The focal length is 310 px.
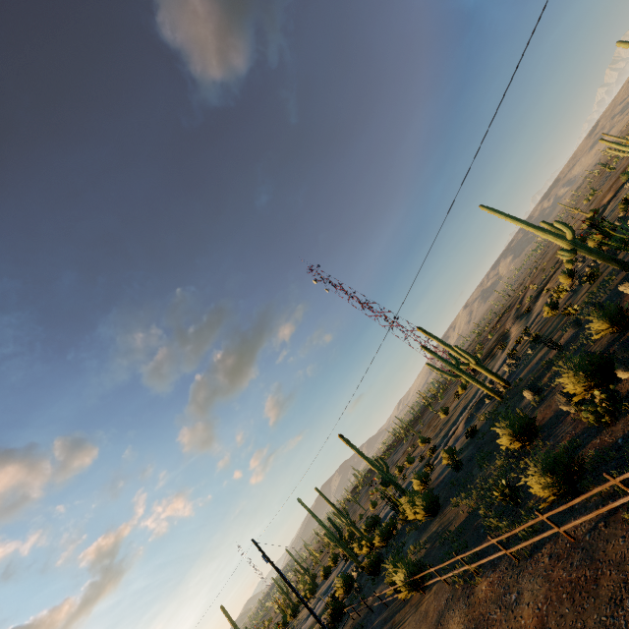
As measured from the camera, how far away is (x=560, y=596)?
765 centimetres

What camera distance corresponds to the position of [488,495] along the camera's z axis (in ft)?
52.9

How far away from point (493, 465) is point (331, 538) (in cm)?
2055

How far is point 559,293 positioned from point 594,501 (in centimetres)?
3626

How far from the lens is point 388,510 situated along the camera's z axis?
44.4 meters

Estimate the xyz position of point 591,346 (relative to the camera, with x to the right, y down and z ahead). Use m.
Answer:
(16.08, 1.86, 18.28)

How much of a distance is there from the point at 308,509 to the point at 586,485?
30.0 meters

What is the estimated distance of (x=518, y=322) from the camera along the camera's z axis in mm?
68375

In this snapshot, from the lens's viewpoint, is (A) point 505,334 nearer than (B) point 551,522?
No

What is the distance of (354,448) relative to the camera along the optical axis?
103ft

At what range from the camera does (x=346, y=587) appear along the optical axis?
28578 millimetres

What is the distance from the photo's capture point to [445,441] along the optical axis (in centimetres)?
4141

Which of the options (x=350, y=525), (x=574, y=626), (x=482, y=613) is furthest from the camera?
(x=350, y=525)

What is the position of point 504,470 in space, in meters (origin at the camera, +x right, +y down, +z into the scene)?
(9.97, 8.16, 16.48)

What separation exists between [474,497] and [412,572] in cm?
518

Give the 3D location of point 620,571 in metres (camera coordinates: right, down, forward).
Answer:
(6.51, 5.46, 6.68)

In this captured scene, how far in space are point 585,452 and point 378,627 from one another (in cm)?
1531

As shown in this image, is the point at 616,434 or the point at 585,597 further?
the point at 616,434

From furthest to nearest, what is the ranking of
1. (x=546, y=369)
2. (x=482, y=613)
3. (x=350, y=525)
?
(x=350, y=525)
(x=546, y=369)
(x=482, y=613)

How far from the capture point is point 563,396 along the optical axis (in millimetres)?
14805

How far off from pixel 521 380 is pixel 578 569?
2241 centimetres

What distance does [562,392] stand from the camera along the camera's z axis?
47.3 ft

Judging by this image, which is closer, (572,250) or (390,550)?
(572,250)
